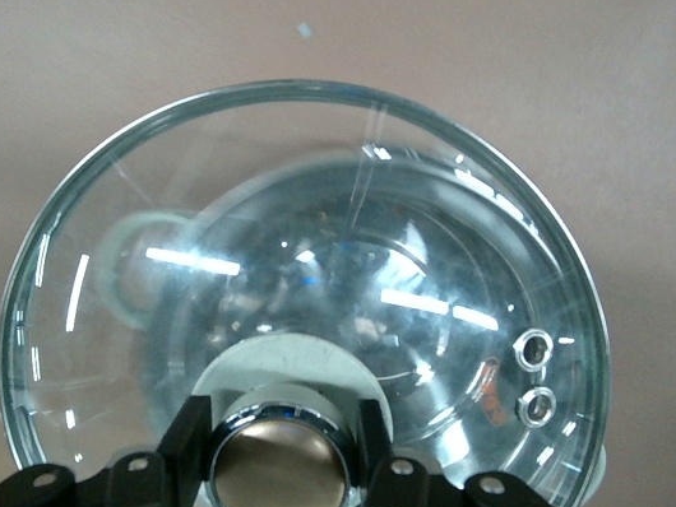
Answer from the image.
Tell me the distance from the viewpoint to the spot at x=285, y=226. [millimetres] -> 231
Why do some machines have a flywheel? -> A flywheel stores rotational energy and helps keep the machine's speed steady.
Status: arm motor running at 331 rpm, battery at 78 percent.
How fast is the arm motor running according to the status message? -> 331 rpm
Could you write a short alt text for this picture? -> A black gripper around a round metallic piece, with a large clear round glass object above a beige-brown surface.
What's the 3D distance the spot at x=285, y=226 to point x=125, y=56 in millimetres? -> 220
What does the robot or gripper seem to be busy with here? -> Handling clear glassware
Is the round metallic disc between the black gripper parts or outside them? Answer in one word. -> Between
